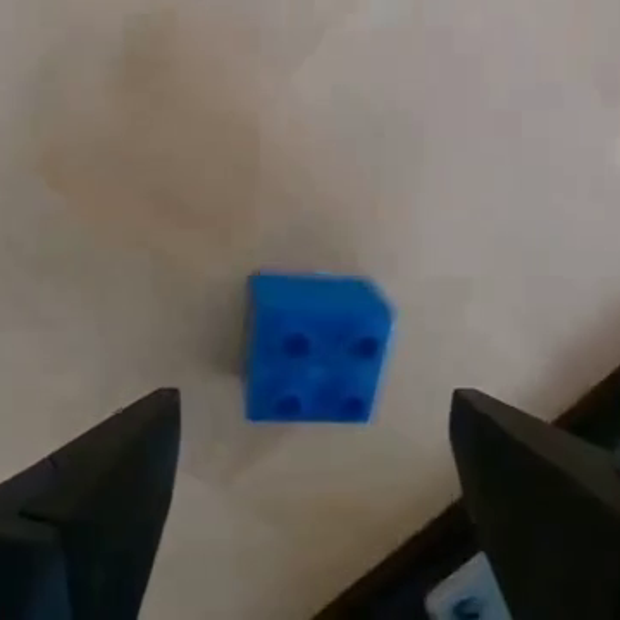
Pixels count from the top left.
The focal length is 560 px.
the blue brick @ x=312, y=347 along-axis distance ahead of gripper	0.020 meters.
